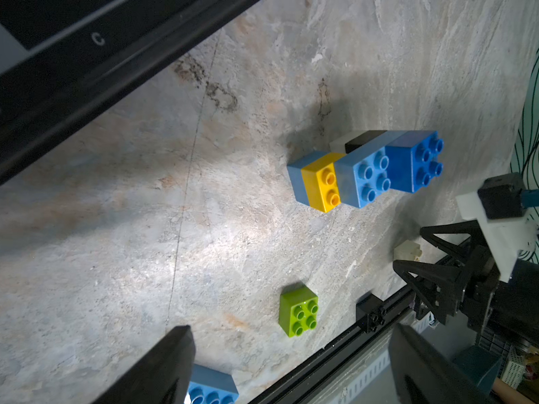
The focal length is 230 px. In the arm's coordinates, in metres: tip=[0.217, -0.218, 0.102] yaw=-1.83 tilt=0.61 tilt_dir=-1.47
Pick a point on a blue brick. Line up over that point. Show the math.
Blue brick: pixel (212, 390)
Going straight down, the gripper lands at: (221, 248)
Gap right in the image ≈ -0.021 m
Gap up in the image ≈ -0.100 m
Image right, in the arm's axes = (cos(yaw), sin(yaw)) = (cos(-1.83), sin(-1.83)) = (-0.256, -0.967)
Image up, in the arm's axes = (-sin(yaw), cos(yaw)) = (0.967, -0.256)
Move = gap right × image right + gap up × image up = -0.021 × (-0.256, -0.967) + (-0.100) × (0.967, -0.256) = (-0.091, 0.046) m
New position = tip + move = (0.217, -0.218) + (-0.091, 0.046) = (0.126, -0.172) m
Length of the move = √((-0.091)² + 0.046²) = 0.102 m
Already lined up (within 0.02 m)? 0.102 ≥ 0.02, so no
